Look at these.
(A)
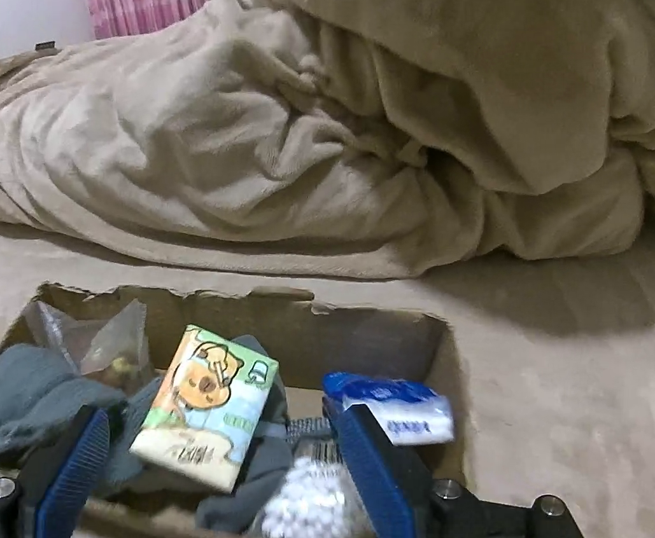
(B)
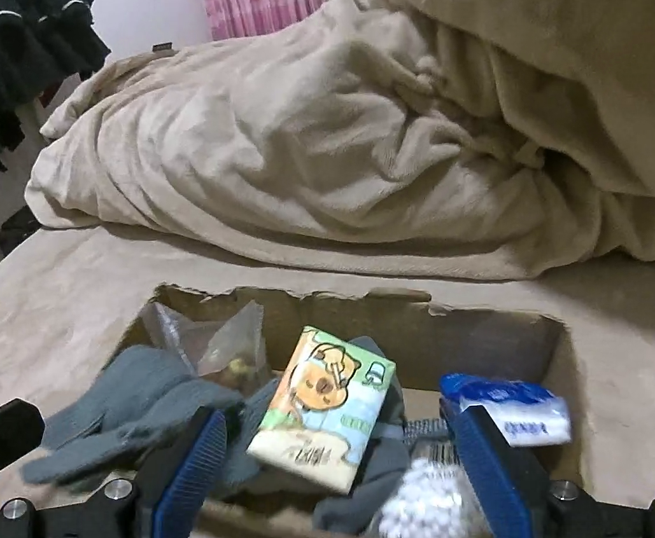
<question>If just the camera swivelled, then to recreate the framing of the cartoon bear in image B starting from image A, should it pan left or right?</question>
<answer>left</answer>
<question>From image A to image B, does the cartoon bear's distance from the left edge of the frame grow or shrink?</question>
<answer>grow</answer>
